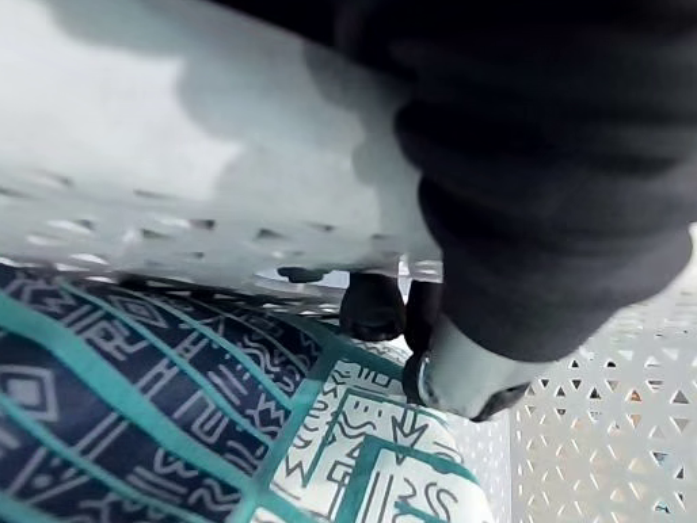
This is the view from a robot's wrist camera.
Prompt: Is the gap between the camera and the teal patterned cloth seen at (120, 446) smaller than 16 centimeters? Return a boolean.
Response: true

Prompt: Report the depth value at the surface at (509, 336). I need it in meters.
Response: approximately 0.075 meters

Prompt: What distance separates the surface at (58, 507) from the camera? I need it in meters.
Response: approximately 0.105 meters

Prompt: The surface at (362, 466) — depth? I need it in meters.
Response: approximately 0.104 meters

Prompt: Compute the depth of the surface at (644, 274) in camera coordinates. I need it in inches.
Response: approximately 3.3 inches

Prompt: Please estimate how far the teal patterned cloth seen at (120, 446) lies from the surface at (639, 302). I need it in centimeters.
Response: approximately 14.4 centimeters

